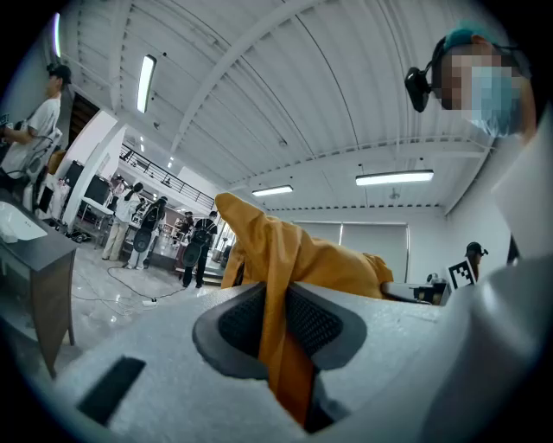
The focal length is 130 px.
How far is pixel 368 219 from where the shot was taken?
307.9 centimetres

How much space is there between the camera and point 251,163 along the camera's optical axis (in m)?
2.773

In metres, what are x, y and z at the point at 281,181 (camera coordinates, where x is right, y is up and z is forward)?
(0.119, 0.895, 3.122)

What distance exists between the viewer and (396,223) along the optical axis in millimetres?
2660

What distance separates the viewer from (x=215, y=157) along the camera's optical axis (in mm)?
2803

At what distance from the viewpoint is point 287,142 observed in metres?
1.987

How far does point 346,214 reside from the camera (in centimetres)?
349.4

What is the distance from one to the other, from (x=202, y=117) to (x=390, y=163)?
127.67 inches

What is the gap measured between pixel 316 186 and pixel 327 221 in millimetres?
1353

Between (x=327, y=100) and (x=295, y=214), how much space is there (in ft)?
11.757

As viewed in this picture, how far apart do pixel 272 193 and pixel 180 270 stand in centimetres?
294.8

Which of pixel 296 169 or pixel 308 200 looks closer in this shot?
pixel 296 169

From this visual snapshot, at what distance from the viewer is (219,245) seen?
244.67 inches

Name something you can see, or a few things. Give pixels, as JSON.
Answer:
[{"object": "orange fabric", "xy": [281, 330]}]

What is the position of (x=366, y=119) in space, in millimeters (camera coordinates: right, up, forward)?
(1148, 1245, 1223)

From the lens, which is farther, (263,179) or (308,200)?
(308,200)

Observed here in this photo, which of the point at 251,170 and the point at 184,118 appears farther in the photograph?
the point at 251,170

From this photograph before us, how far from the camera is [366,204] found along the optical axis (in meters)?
2.998
